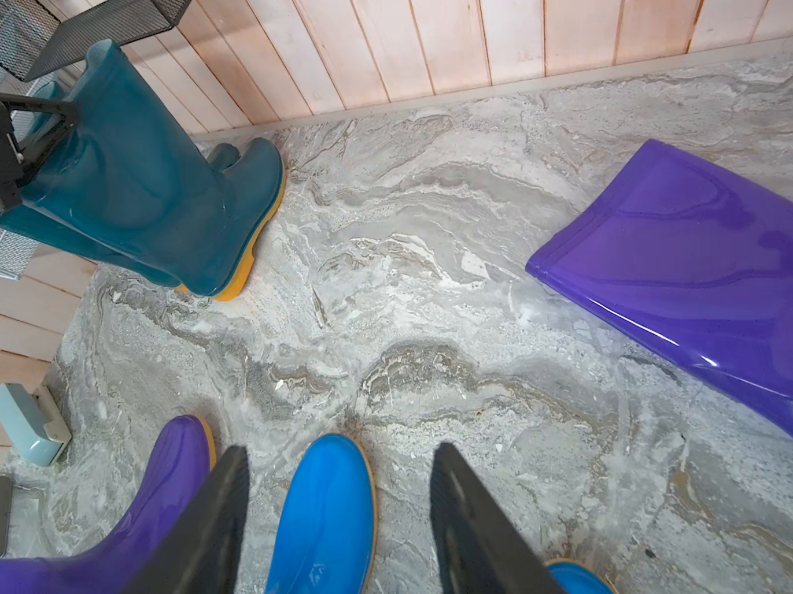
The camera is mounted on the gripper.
jaw tips to the purple boot seen at 747,312 forward along the gripper's pointing direction: 158 mm
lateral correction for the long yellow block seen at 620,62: Can't see any long yellow block
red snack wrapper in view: No
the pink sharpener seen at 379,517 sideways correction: No pink sharpener in this image
